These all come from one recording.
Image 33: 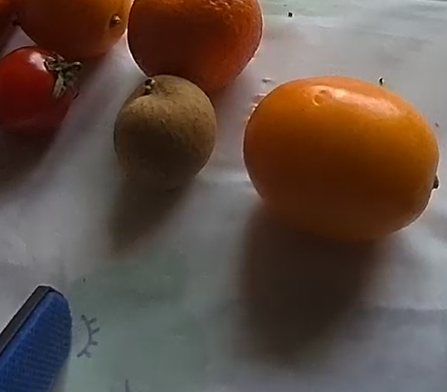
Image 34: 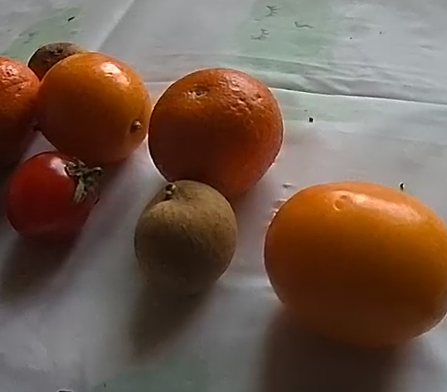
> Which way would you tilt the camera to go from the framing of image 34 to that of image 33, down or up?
down
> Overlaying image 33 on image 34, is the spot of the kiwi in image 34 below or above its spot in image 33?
below
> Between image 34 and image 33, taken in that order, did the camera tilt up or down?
down
